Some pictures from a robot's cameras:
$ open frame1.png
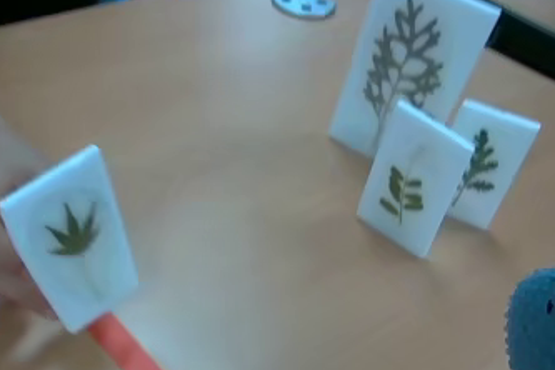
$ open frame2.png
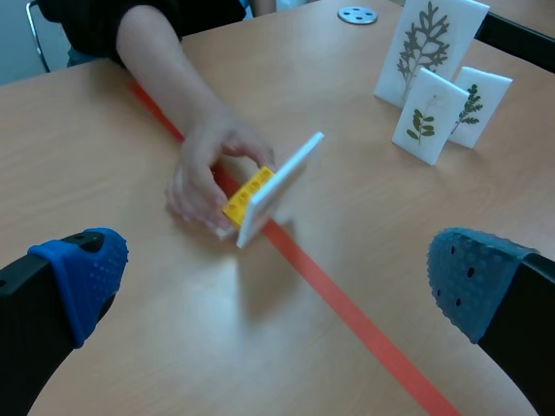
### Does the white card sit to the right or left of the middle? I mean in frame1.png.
left

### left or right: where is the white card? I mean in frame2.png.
right

